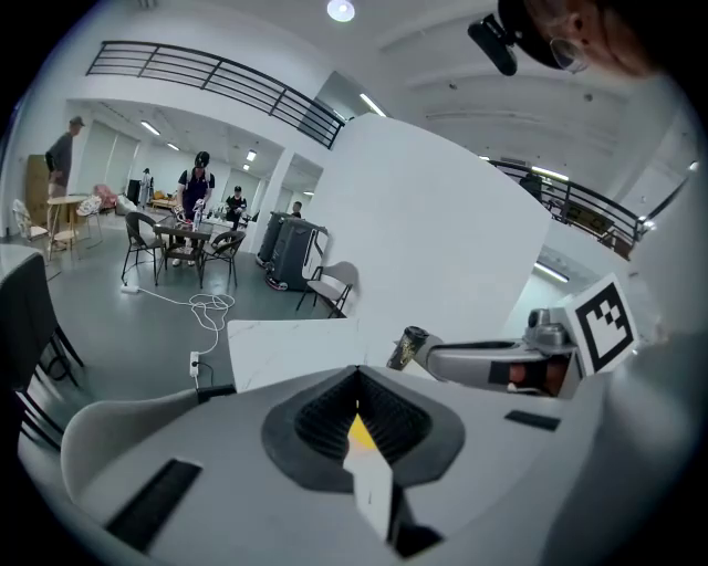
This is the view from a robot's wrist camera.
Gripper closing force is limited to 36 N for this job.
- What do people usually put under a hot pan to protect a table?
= a trivet
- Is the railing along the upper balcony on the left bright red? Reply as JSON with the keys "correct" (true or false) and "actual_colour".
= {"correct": false, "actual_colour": "black"}
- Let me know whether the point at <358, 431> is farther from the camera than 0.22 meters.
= yes
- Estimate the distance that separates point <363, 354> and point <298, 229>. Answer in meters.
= 1.99
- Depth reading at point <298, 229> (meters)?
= 2.14
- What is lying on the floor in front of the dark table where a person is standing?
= a white cable
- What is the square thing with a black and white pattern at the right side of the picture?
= a printed marker tag
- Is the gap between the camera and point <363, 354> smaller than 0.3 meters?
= no
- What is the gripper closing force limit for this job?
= 36 N
